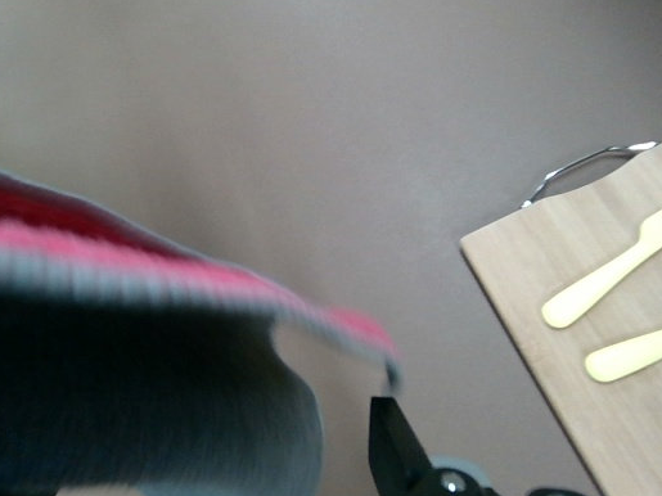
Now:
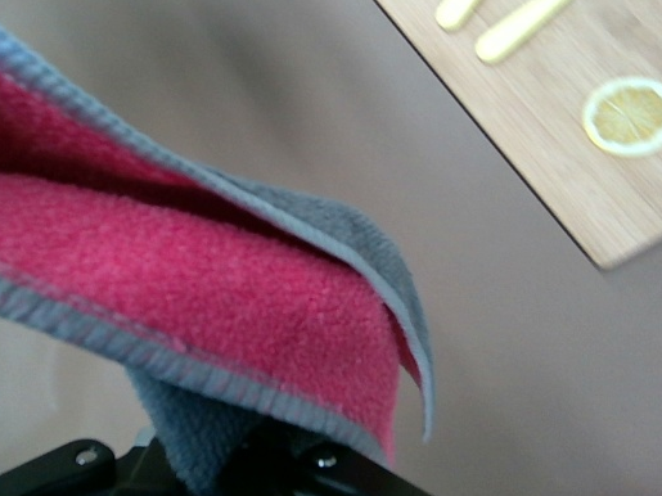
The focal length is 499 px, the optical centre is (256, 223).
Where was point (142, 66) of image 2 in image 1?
[180, 239]
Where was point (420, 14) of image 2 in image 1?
[523, 299]
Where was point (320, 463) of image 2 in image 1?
on the gripper
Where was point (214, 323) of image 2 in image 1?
moved
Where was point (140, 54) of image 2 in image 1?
[182, 226]
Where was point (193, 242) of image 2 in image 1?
moved
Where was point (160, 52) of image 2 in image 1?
[205, 231]
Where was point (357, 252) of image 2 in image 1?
moved
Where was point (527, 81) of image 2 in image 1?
[642, 418]
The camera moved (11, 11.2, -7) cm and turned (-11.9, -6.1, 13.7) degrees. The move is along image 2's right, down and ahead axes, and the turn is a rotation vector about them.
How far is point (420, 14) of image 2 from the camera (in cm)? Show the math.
In image 1: (523, 299)
Lens distortion: small
Without the rotation = (523, 299) rotated by (11.9, 6.1, -13.7) degrees = (595, 121)
Disparity in x = 595 - 420 = 175 px
Pixels from centre = 595 - 256 = 339 px
Depth = (focal length · move right - pixels from centre · move ahead) / disparity = (499 · 11 - 339 · (-7)) / 175 = (5489 - (-2373)) / 175 = 7862 / 175 = 44.9 cm
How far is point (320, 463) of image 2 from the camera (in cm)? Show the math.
In image 1: it moves with the camera, so can't triangulate
Depth by eye ≈ 10.7 cm
